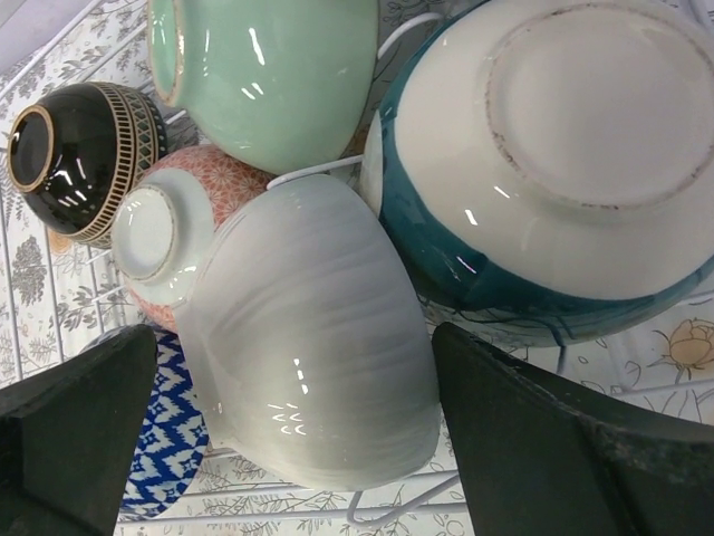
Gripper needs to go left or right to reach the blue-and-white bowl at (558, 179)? right
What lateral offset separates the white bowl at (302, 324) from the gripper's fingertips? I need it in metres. 0.003 right
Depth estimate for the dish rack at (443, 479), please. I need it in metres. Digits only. 0.237
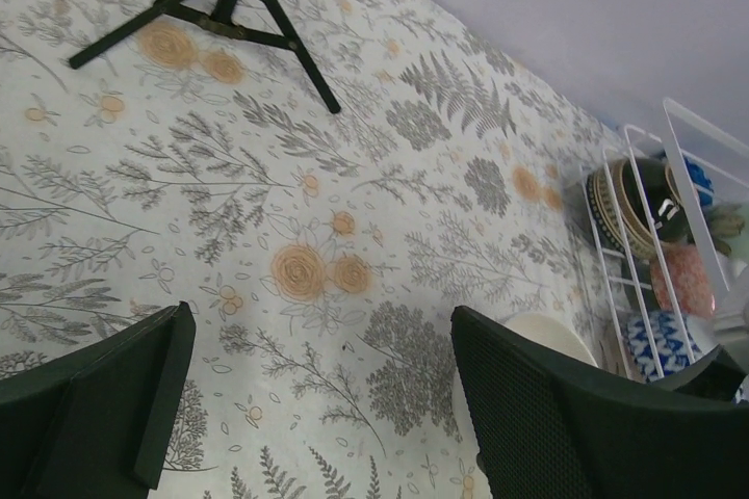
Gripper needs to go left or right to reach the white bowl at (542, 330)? right
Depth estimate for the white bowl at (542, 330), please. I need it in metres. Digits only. 0.378
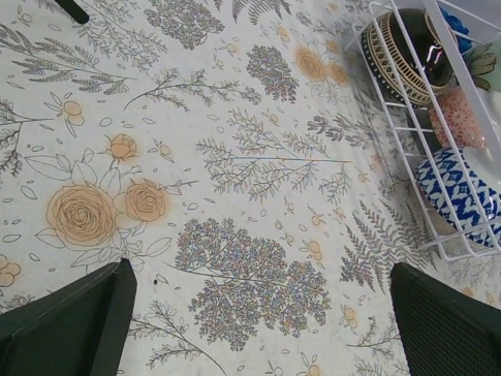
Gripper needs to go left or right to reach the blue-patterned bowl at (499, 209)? right
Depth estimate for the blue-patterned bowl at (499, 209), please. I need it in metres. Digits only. 0.408
